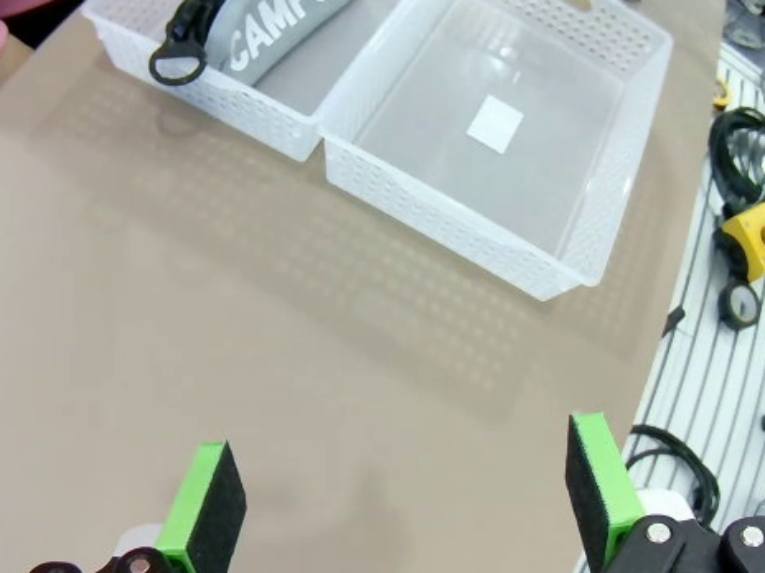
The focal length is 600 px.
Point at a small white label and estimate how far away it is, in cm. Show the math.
Pixel: (495, 125)
Edge pixels: (476, 114), (513, 134)
Apparent size = √((513 − 476)² + (134 − 114)²) = 42 px
Actual size ≈ 3.5 cm
Distance = focal length × actual size ÷ apparent size = 600 × 3.5 ÷ 42 = 50.0 cm
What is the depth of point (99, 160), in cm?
44.1
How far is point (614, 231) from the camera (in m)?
0.382
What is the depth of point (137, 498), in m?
0.363
